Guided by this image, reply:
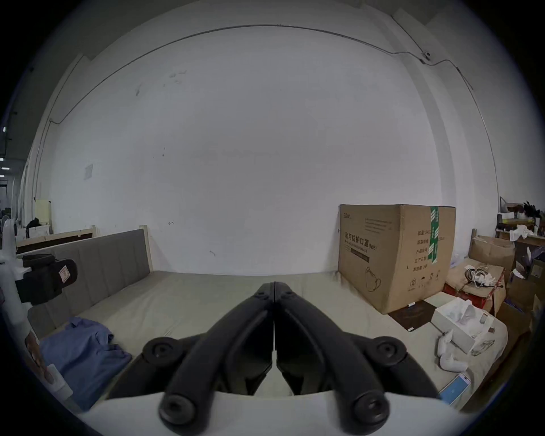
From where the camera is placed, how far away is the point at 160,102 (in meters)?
0.997

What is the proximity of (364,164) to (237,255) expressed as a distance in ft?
3.859

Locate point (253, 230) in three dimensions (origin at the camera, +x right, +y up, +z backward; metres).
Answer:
(-0.133, -0.081, -1.095)

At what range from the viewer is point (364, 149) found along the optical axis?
3.494 ft

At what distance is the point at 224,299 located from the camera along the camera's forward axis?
766 millimetres

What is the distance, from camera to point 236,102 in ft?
3.376

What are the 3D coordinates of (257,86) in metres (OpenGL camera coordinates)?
(-0.121, 1.071, -1.024)

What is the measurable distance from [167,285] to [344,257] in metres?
1.203

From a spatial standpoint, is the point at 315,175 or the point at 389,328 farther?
the point at 315,175

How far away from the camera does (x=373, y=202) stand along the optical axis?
1.080 metres

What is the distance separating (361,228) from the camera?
2.672 feet

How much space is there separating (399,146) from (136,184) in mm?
2337

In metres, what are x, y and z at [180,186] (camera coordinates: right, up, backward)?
(-0.686, 0.233, -1.058)

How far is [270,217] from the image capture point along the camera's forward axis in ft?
3.591

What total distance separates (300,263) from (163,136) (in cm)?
149.4

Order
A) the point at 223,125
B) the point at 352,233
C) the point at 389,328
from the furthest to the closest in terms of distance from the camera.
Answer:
the point at 223,125 > the point at 352,233 > the point at 389,328

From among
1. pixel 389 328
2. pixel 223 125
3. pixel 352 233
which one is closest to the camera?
pixel 389 328

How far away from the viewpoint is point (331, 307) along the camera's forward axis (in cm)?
66.4

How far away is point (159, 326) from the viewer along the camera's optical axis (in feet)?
1.529

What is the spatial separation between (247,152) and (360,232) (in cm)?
89.4

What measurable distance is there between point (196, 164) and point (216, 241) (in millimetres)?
580

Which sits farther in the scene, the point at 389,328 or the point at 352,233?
the point at 352,233
